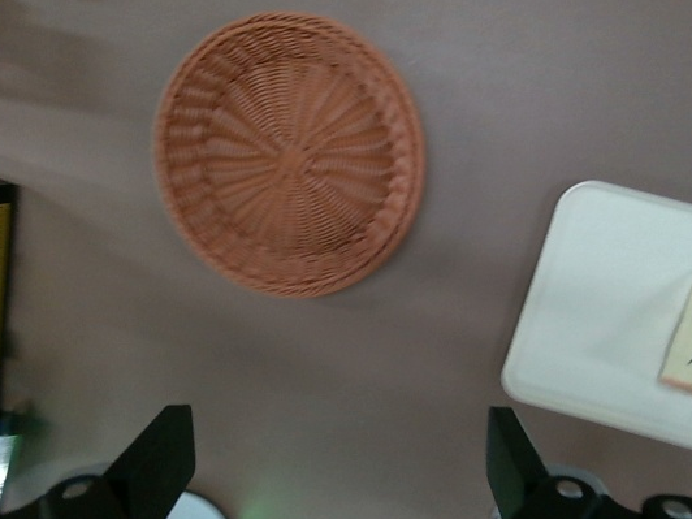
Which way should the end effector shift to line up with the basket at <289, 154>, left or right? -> left
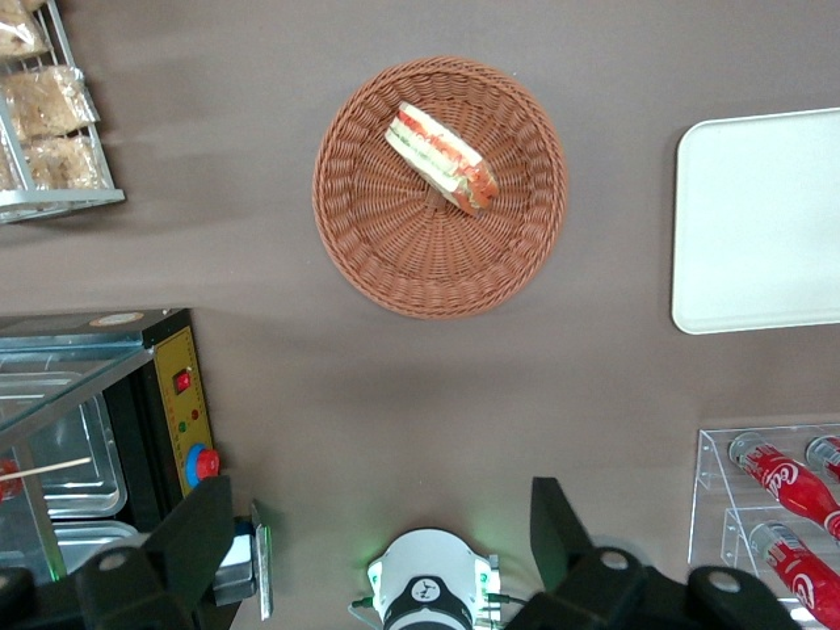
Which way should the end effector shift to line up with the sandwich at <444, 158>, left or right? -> right
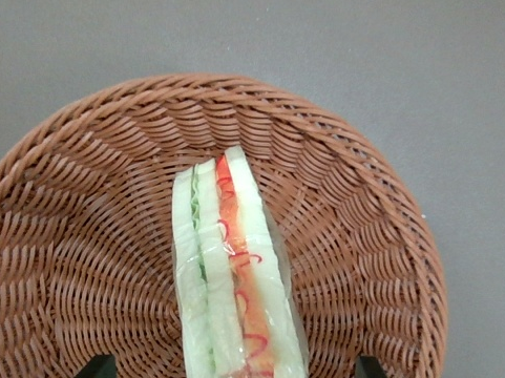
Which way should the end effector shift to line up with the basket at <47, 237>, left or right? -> left
